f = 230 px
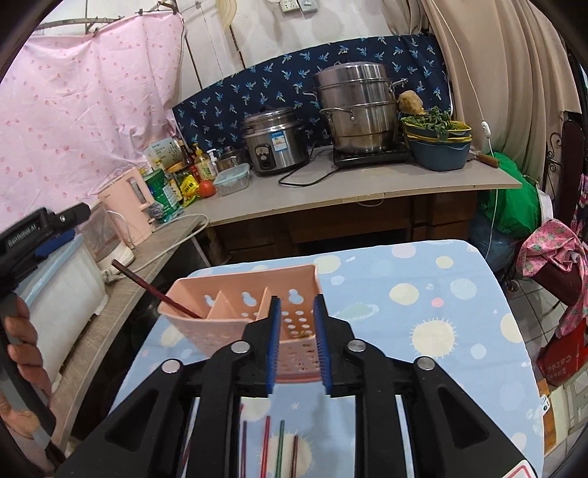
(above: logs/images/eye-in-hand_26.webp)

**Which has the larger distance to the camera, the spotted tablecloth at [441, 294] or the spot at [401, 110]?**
spot at [401, 110]

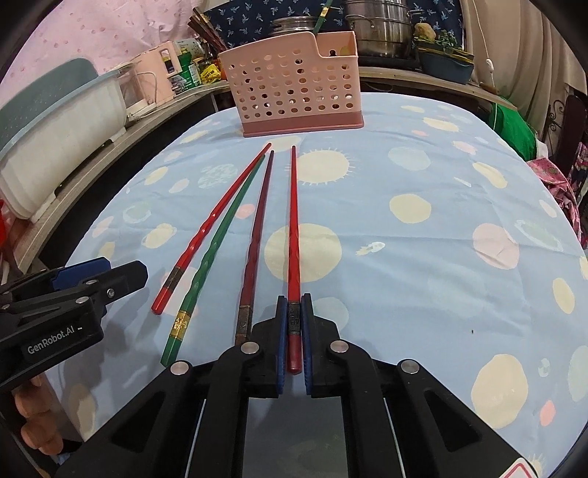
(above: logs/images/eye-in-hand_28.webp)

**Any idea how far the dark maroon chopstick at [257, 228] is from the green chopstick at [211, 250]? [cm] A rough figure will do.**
4

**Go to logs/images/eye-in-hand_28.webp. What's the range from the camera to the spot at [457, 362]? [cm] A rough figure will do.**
9

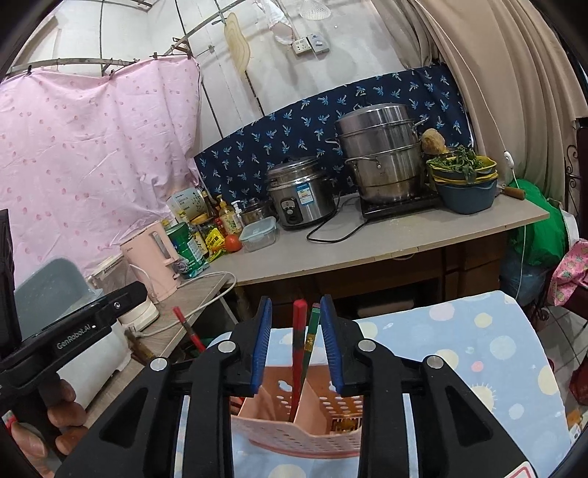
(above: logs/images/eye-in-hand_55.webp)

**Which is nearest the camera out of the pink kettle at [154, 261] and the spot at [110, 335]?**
spot at [110, 335]

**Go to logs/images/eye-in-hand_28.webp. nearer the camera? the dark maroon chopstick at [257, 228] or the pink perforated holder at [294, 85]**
dark maroon chopstick

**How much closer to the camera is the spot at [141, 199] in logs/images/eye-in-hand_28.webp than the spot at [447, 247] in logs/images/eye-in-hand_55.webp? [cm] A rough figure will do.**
35

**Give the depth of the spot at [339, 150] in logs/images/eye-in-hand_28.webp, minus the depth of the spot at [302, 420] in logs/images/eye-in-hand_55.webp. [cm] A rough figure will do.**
6

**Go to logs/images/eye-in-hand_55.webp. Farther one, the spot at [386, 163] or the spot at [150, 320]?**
spot at [386, 163]

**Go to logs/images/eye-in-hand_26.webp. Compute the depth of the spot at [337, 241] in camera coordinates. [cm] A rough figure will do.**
83

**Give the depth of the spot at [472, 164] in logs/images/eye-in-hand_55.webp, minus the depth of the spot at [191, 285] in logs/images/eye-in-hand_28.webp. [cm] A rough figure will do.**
32

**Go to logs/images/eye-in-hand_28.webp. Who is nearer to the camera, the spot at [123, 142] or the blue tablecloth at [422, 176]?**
blue tablecloth at [422, 176]

